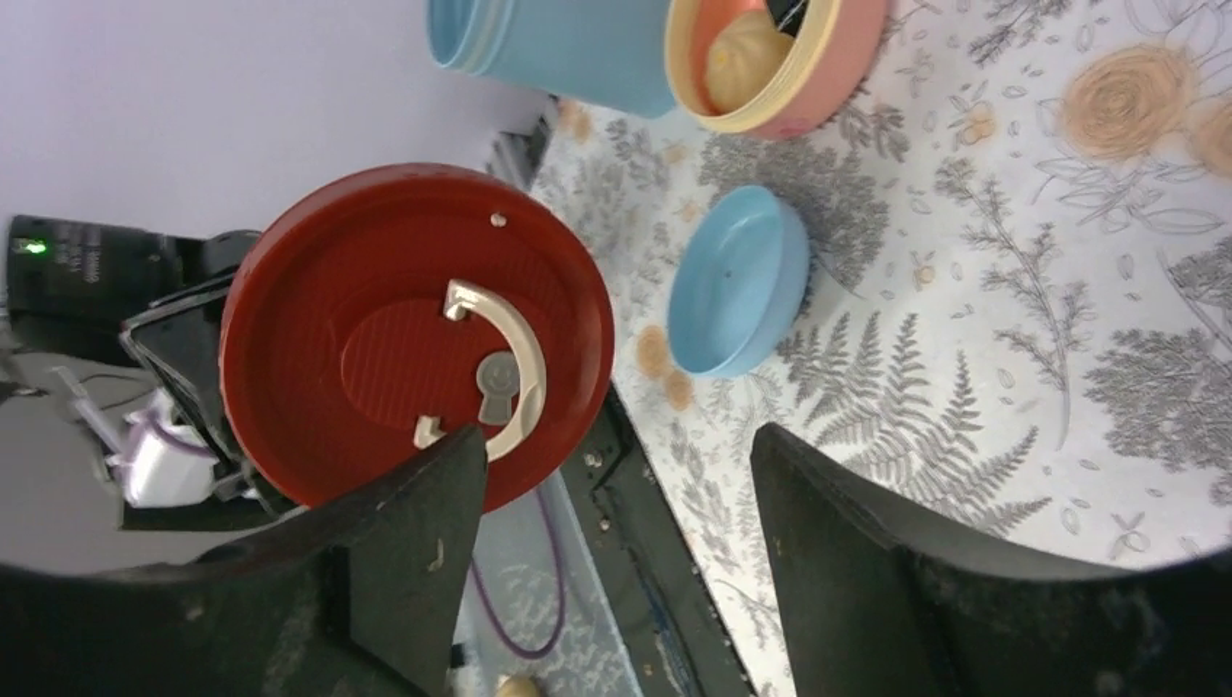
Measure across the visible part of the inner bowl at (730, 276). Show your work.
Physical size ≈ 11.1 cm
Edges: (685, 371), (784, 206)
Apparent size = sqrt((784 - 685)^2 + (371 - 206)^2) = 192 px
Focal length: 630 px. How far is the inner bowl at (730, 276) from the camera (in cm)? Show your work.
Depth = focal length * physical size / apparent size = 630 * 11.1 / 192 = 36.4 cm
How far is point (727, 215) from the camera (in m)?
0.382
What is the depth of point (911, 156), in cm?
29.6
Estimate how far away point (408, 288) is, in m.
0.178
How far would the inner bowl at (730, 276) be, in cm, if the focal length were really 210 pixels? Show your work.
Depth = focal length * physical size / apparent size = 210 * 11.1 / 192 = 12.1 cm
